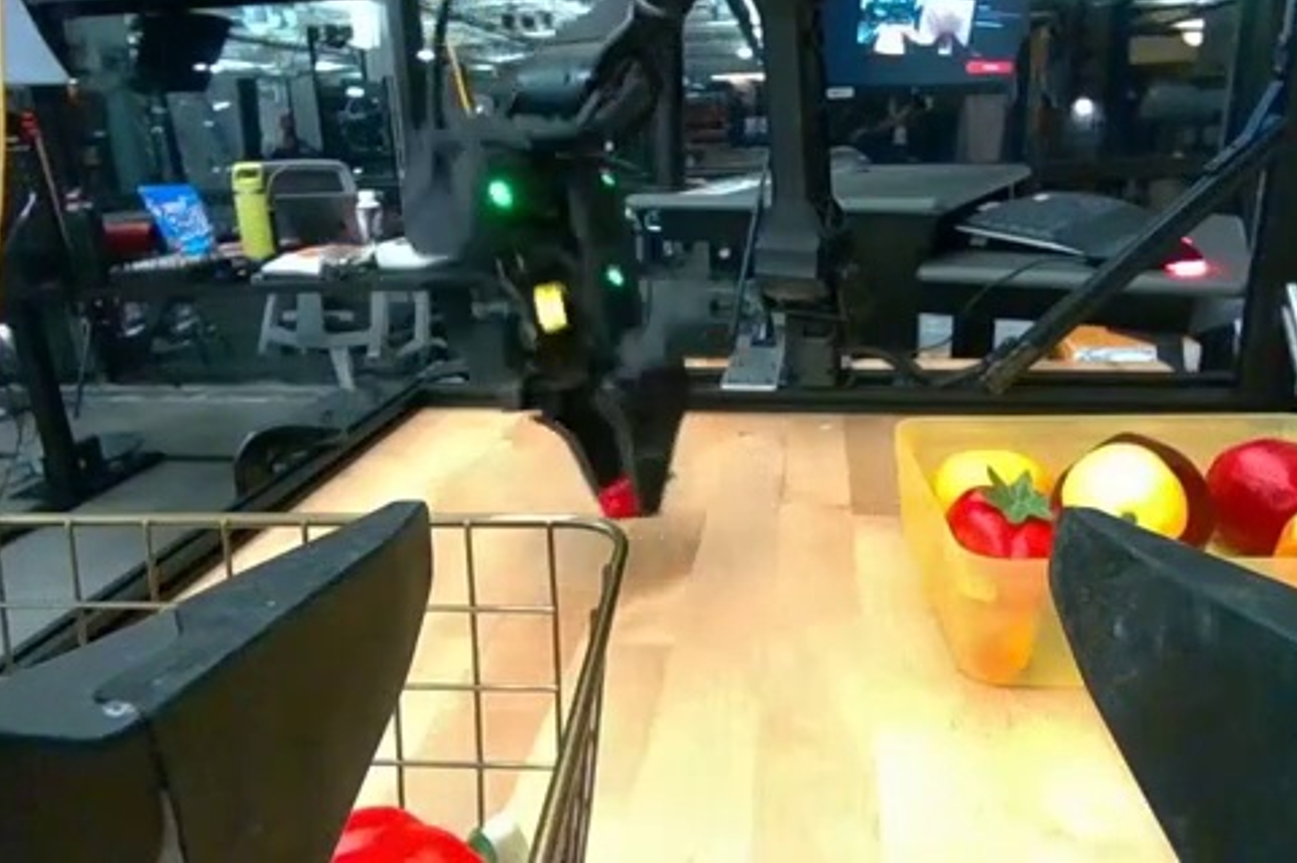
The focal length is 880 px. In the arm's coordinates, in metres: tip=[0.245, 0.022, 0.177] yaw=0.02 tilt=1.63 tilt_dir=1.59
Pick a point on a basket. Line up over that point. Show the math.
Basket: pixel (486, 753)
Where the gripper would land: below the picture
Error right in the picture ≈ -0.095 m
Error up in the picture ≈ 0.207 m
Picture right, in the arm's axes = (cos(yaw), sin(yaw)) = (cos(0.02), sin(0.02)) = (1.000, 0.020)
Picture up, in the arm's axes = (-sin(yaw), cos(yaw)) = (-0.020, 1.000)
Move = error right · picture right + error up · picture up = -0.095 · (1.000, 0.020) + 0.207 · (-0.020, 1.000) = (-0.099, 0.205) m
Goal = tip + move = (0.245, 0.022) + (-0.099, 0.205) = (0.146, 0.227) m
Distance to move = √((-0.099)² + 0.205²) = 0.228 m
Lined up before the move (within 0.02 m)? 0.228 ≥ 0.02, so no
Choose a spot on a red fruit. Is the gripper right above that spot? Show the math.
Red fruit: pixel (1271, 475)
Where the gripper would land: below the picture
Error right in the picture ≈ 0.263 m
Error up in the picture ≈ 0.274 m
Picture right, in the arm's axes = (cos(yaw), sin(yaw)) = (cos(0.02), sin(0.02)) = (1.000, 0.020)
Picture up, in the arm's axes = (-sin(yaw), cos(yaw)) = (-0.020, 1.000)
Move = error right · picture right + error up · picture up = 0.263 · (1.000, 0.020) + 0.274 · (-0.020, 1.000) = (0.258, 0.279) m
Goal = tip + move = (0.245, 0.022) + (0.258, 0.279) = (0.503, 0.301) m
Distance to move = √(0.258² + 0.279²) = 0.380 m
Lined up (within 0.02 m)? 0.380 ≥ 0.02, so no
